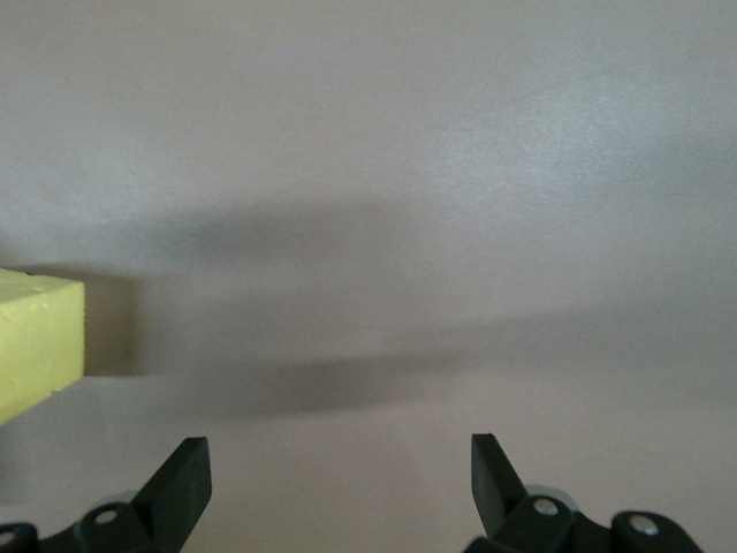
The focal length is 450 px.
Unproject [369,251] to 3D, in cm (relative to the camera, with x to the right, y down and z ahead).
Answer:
(-0.1, -1.4, 24.2)

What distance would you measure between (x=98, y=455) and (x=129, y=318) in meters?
0.092

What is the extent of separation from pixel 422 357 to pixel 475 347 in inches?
1.18

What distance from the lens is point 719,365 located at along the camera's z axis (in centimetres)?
24.5

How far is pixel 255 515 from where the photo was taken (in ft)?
0.898

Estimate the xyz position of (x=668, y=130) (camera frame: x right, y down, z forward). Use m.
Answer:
(0.151, -0.075, 0.224)

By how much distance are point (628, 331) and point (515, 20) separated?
17.4 cm

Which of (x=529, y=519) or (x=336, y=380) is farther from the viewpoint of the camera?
(x=336, y=380)

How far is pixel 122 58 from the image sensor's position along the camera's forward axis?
229 mm

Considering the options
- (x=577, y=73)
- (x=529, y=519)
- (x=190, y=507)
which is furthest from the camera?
(x=577, y=73)

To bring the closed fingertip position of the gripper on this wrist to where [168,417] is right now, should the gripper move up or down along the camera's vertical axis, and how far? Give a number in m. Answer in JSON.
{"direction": "down", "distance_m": 0.024}

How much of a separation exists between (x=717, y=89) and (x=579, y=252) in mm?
103

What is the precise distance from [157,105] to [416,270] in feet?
0.533

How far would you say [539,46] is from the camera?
22.0 centimetres

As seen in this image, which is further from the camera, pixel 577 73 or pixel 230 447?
pixel 230 447

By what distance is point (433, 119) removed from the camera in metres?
0.228

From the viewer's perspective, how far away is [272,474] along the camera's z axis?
268 millimetres

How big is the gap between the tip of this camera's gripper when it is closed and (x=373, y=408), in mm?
96

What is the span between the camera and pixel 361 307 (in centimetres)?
24.8

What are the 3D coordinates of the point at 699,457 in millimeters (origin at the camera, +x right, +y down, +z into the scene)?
(190, 104, 255)

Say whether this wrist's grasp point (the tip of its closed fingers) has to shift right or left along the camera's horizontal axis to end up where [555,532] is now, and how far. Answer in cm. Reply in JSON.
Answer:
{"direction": "right", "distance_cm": 5.0}

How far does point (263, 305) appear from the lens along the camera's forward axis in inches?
9.84

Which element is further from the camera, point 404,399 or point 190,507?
point 404,399

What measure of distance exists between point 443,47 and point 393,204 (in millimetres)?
82

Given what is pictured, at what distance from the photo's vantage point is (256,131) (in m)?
0.233

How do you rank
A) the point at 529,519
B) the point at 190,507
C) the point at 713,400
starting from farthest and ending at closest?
the point at 713,400 > the point at 190,507 > the point at 529,519

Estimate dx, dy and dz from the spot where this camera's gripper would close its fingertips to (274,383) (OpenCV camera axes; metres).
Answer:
(-0.045, 0.001, 0.094)
